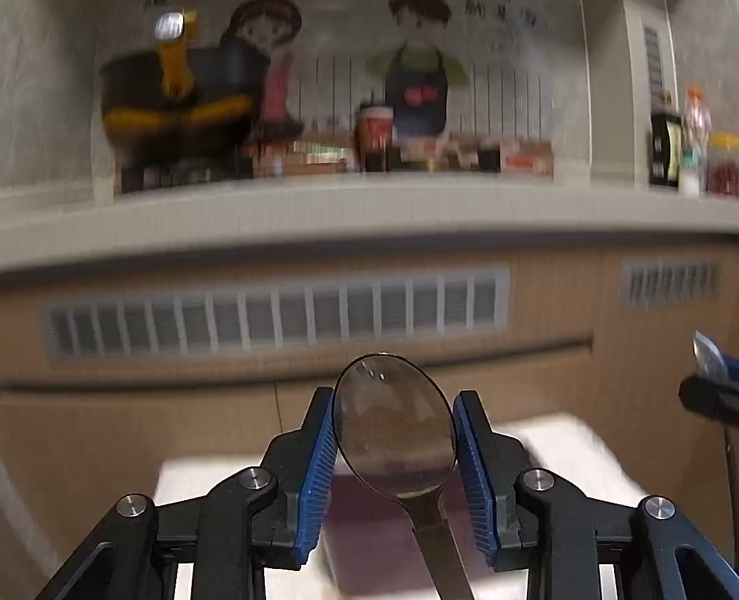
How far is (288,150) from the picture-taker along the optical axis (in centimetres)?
93.2

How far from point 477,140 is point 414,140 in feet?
0.559

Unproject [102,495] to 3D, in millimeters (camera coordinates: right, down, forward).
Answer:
(-405, 293, 478)

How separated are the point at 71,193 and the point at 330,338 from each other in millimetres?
763

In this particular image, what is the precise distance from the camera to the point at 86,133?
796mm

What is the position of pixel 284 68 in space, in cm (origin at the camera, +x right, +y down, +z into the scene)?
(-21.0, -55.1, 87.0)

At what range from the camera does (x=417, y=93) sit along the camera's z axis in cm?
93.9

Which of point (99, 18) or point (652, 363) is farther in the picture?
point (99, 18)

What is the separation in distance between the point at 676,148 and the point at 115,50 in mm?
1442

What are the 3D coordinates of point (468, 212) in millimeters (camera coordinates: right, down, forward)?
(106, -94, 431)

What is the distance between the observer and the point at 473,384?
0.522 meters

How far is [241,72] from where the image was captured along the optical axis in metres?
0.543

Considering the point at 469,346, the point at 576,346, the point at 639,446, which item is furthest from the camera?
the point at 639,446

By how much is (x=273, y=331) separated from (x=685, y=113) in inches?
43.02

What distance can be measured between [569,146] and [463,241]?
0.830m

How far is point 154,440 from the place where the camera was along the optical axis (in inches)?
18.47

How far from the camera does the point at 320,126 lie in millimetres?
928

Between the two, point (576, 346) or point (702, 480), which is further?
point (702, 480)

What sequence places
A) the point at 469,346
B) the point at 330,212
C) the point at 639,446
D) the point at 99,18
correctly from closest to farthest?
the point at 330,212 < the point at 469,346 < the point at 639,446 < the point at 99,18

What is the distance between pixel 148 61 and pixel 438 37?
0.738 metres

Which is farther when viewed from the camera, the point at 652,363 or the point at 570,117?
the point at 570,117

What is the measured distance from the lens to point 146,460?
0.474 metres

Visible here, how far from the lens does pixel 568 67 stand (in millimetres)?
969
